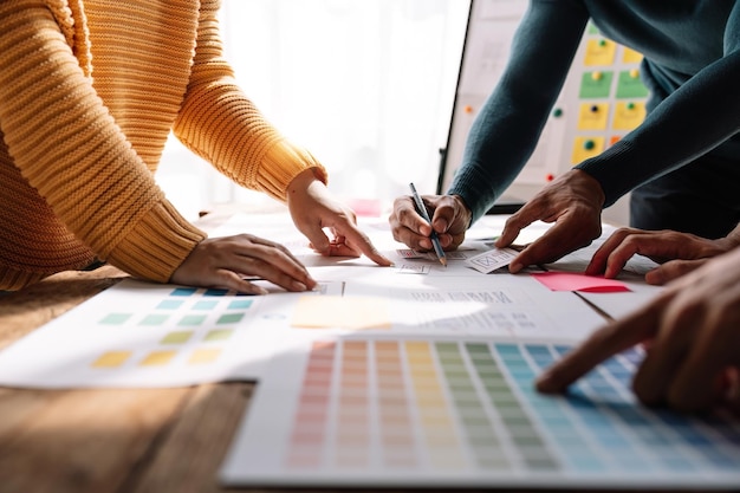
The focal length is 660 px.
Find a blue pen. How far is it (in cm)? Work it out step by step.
Location: (428, 220)
Opposite edges: (410, 183), (446, 266)
Apparent size = sqrt((446 - 410)^2 + (266 - 183)^2) = 90 px
Physical size ≈ 11.3 cm
Depth = focal length * physical size / apparent size = 660 * 11.3 / 90 = 82.9 cm
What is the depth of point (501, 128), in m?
0.962
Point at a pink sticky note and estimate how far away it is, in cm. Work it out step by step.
Location: (579, 283)
Opposite edges: (532, 274), (629, 289)
Apparent size = sqrt((629 - 532)^2 + (289 - 274)^2) = 98 px
Physical size ≈ 10.0 cm
Depth = focal length * physical size / apparent size = 660 * 10.0 / 98 = 67.3 cm
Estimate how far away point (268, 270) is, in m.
0.648
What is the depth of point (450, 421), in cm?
41.7
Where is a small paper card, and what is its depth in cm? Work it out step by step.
Location: (492, 259)
Opposite edges: (467, 265), (518, 253)
Apparent size = sqrt((518 - 467)^2 + (265 - 253)^2) = 52 px
Physical size ≈ 6.1 cm
Depth = focal length * physical size / apparent size = 660 * 6.1 / 52 = 77.4 cm
